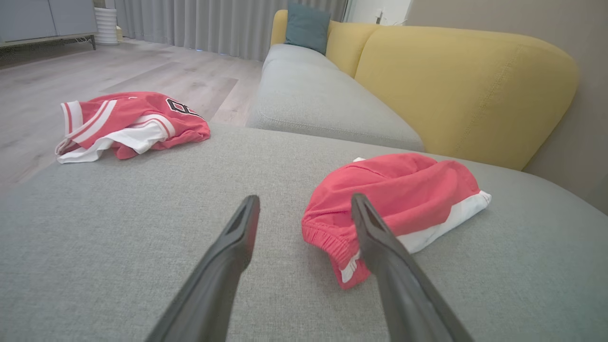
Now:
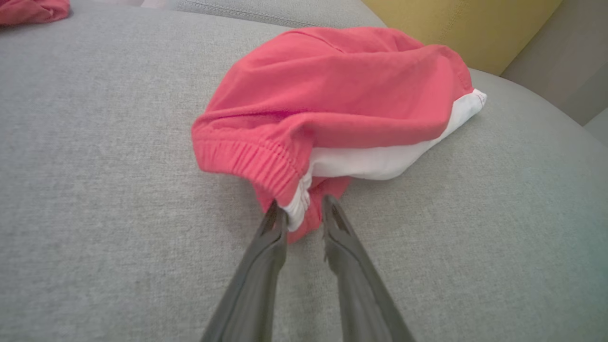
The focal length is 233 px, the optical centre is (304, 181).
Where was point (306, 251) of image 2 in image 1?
[358, 294]
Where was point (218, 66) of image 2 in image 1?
[300, 174]
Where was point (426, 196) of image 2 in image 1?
[439, 269]
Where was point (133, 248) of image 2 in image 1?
[267, 279]
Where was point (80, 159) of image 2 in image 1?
hidden
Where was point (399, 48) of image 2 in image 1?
[417, 166]
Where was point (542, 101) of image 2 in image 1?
[560, 194]
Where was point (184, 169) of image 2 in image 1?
[288, 238]
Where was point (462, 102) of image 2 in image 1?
[468, 202]
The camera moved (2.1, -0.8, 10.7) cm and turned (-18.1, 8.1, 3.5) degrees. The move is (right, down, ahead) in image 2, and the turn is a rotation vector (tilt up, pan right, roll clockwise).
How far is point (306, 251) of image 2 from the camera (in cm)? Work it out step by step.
Match in image 1: (358, 294)
Lens distortion: small
Corrected for the turn = (358, 294) rotated by (18.1, -8.1, -3.5) degrees = (325, 209)
Parallax in y = 209 − 251 = -42 px
Pixels from centre = 209 − 181 = 28 px
Depth = (focal length × move down − pixels from centre × move ahead) / parallax = (233 × (-0.8) − 28 × 10.7) / (-42) = (-186.4 − 299.6) / (-42) = -486 / (-42) = 11.6 cm
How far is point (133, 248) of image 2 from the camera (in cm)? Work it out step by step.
Match in image 1: (267, 279)
Lens distortion: small
Corrected for the turn = (267, 279) rotated by (18.1, -8.1, -3.5) degrees = (240, 205)
Parallax in x = 240 − 133 = 107 px
Pixels from centre = 240 − 304 = -64 px
Depth = (focal length × move right − pixels from centre × move ahead) / parallax = (233 × 2.1 − (-64) × 10.7) / 107 = (489.3 − (-684.8)) / 107 = 1174.1 / 107 = 11.0 cm
